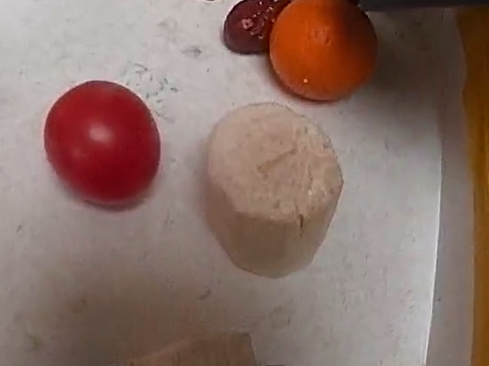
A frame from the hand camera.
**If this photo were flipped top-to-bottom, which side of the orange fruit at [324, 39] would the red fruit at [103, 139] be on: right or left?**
left

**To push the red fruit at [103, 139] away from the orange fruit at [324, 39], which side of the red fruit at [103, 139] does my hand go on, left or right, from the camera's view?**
right

